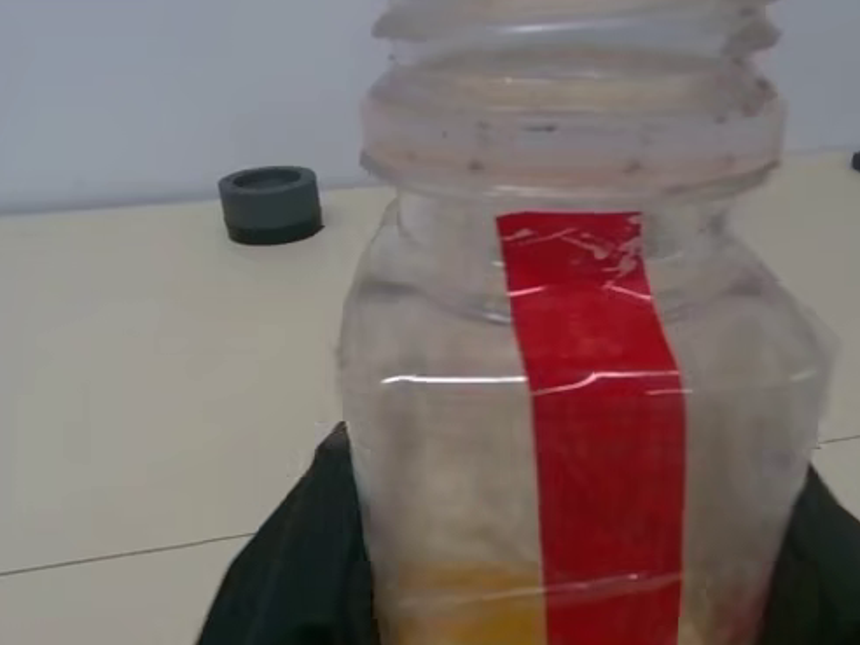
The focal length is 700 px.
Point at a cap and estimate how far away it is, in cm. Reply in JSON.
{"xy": [270, 203], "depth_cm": 42.4}
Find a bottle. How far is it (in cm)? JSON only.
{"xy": [584, 383], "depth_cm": 5.9}
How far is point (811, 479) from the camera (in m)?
0.072
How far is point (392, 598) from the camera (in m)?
0.067
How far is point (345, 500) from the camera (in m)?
0.070
